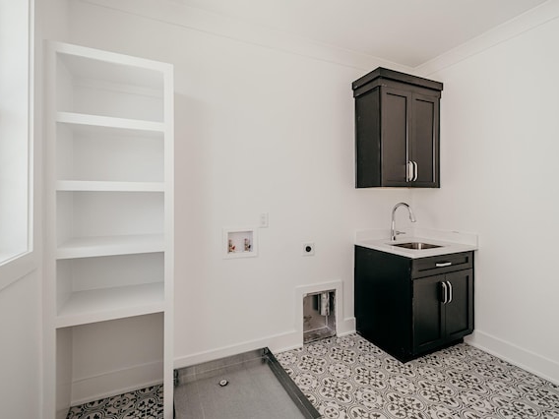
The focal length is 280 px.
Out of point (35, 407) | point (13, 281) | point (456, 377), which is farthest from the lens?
point (456, 377)

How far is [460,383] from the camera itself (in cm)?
193

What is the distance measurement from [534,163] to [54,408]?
335 cm

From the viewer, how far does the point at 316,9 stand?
197cm

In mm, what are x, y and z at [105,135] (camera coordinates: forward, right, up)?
(1757, -1137, 485)

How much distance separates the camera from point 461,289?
2371 mm

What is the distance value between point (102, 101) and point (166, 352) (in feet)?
5.33

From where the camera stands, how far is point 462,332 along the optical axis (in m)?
2.36

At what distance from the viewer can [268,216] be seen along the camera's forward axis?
2254 millimetres

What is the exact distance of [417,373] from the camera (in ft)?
6.67

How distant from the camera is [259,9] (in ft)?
6.42

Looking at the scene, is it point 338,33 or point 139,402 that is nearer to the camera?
point 139,402

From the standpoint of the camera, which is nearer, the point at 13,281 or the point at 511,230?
the point at 13,281

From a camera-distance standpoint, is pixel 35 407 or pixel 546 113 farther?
pixel 546 113

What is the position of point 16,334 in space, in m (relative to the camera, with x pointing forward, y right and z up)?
(1.09, -1.08, -0.52)

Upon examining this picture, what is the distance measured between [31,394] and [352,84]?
3.03 metres

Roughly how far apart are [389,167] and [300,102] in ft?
3.08

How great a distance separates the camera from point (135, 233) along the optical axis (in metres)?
1.84

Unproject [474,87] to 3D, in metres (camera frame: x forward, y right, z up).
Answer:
(2.41, 1.66, 1.05)

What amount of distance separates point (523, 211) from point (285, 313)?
1.98 metres

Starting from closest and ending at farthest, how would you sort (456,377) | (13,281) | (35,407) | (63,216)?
(13,281)
(35,407)
(63,216)
(456,377)

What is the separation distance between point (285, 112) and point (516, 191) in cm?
188

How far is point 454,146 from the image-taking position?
102 inches
